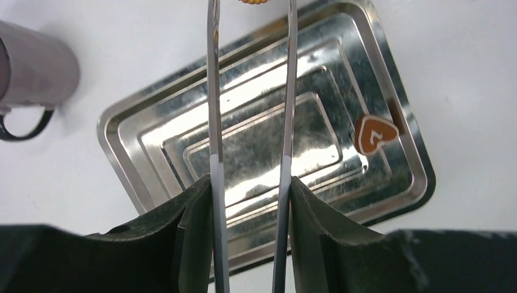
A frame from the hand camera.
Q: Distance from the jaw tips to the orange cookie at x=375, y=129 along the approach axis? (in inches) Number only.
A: 4.8
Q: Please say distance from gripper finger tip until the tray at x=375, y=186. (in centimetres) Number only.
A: 21.7
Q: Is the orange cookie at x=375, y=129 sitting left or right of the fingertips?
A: right
